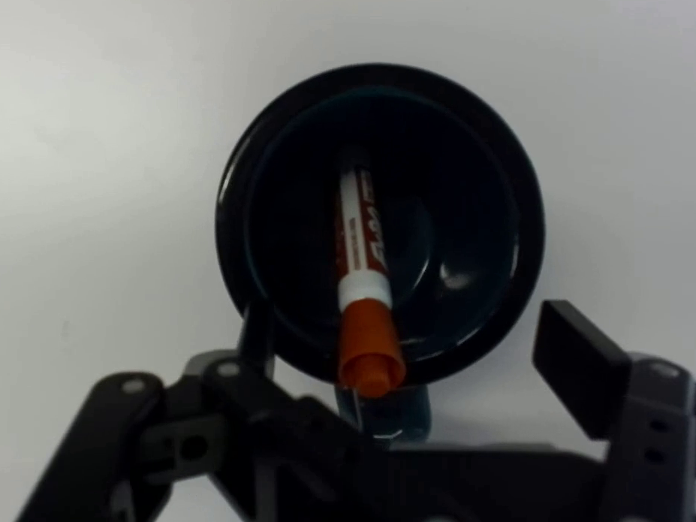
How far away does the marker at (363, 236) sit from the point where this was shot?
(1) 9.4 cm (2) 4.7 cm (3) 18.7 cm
3
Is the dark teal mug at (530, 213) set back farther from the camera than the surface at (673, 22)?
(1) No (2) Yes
1
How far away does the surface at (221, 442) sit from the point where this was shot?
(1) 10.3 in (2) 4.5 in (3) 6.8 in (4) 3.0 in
2
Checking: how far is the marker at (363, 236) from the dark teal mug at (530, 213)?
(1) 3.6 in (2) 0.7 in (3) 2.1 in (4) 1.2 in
3
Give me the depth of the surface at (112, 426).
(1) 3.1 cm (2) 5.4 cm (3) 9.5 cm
3
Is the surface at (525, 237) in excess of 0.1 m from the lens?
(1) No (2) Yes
2
